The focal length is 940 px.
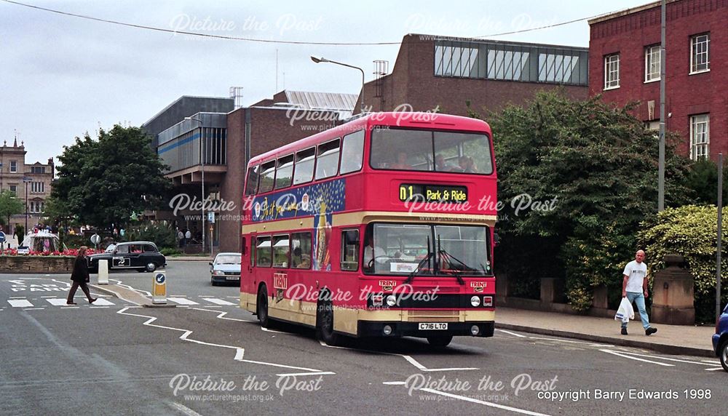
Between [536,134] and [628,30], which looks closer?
[536,134]

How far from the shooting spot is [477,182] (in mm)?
16531

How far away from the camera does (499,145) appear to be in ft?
94.4

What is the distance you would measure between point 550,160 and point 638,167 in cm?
242

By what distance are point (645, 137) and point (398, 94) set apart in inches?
1875

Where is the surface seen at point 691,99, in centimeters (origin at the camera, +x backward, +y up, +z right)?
(-3509, 405, 1220)

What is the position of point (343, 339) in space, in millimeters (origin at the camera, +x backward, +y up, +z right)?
(-18406, -2564, -391)

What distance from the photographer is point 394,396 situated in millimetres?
11023

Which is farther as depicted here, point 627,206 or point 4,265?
point 4,265

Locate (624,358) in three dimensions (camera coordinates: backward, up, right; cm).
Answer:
(-1597, -256, 441)

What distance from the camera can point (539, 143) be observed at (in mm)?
27672

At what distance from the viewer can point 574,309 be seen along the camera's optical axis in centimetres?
2486

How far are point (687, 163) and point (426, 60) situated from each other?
46.8 metres

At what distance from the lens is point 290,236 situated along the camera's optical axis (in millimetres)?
19828

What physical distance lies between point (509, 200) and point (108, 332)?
12327mm

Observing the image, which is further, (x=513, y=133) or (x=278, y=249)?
(x=513, y=133)

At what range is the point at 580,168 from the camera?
25312 mm

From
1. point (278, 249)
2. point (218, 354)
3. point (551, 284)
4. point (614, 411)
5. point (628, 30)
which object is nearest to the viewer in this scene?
point (614, 411)

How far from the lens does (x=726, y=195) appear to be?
2502 centimetres

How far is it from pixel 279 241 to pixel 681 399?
36.6ft

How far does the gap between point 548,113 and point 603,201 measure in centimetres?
415

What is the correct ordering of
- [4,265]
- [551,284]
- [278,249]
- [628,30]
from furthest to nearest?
1. [4,265]
2. [628,30]
3. [551,284]
4. [278,249]

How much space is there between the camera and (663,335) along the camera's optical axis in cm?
1911
